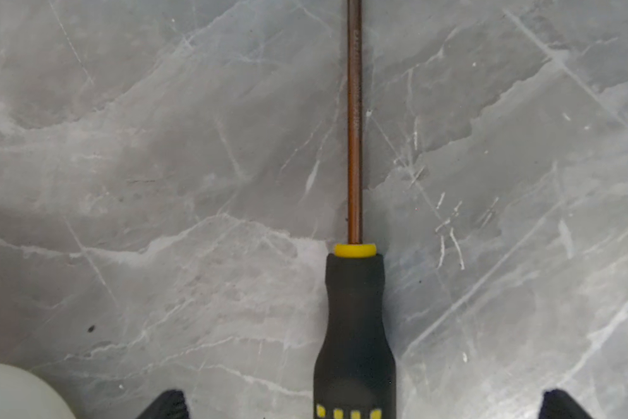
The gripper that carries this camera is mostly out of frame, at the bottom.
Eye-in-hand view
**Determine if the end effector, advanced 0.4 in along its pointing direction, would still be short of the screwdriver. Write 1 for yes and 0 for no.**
1

